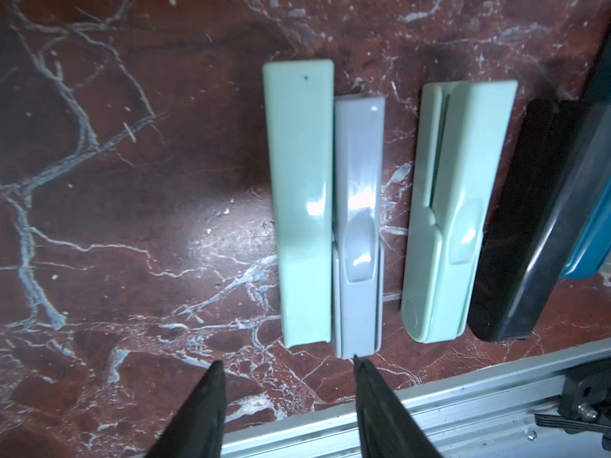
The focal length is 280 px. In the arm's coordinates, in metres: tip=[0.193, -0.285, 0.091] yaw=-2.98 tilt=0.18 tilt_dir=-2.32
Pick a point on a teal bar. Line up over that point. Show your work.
Teal bar: at (297, 82)
Where the gripper would land: (276, 284)
Error right in the picture ≈ 0.009 m
Error up in the picture ≈ 0.088 m
Picture right, in the arm's axes = (cos(yaw), sin(yaw)) = (cos(-2.98), sin(-2.98)) = (-0.987, -0.161)
Picture up, in the arm's axes = (-sin(yaw), cos(yaw)) = (0.161, -0.987)
Move = error right × picture right + error up × picture up = 0.009 × (-0.987, -0.161) + 0.088 × (0.161, -0.987) = (0.005, -0.088) m
Target = tip + move = (0.193, -0.285) + (0.005, -0.088) = (0.198, -0.373) m
Length of the move = √(0.005² + (-0.088)²) = 0.088 m
Already lined up (within 0.02 m)? 0.088 ≥ 0.02, so no
